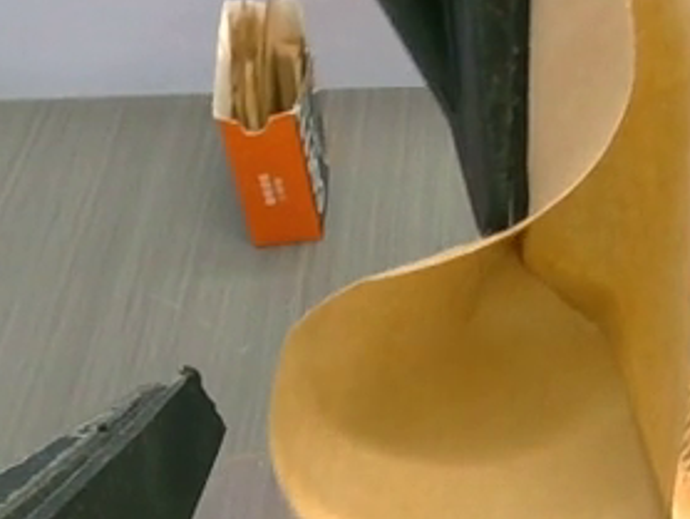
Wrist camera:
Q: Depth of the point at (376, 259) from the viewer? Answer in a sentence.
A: The depth of the point at (376, 259) is 739 mm.
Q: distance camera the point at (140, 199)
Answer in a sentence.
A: Seen from the camera, the point at (140, 199) lies at a depth of 825 mm.
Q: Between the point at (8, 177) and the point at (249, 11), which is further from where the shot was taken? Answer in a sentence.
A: Of the point at (249, 11) and the point at (8, 177), the more remote from the camera is the point at (8, 177).
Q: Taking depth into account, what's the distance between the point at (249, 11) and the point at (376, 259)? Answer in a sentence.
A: The 3D distance between the point at (249, 11) and the point at (376, 259) comes to 207 mm.
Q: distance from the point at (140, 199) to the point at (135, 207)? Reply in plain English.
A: Straight-line distance, the point at (140, 199) to the point at (135, 207): 8 mm.
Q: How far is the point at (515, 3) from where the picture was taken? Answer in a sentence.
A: The point at (515, 3) sits 144 mm from the camera.
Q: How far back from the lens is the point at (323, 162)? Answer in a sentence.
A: Along the camera's viewing axis, the point at (323, 162) is 786 mm out.
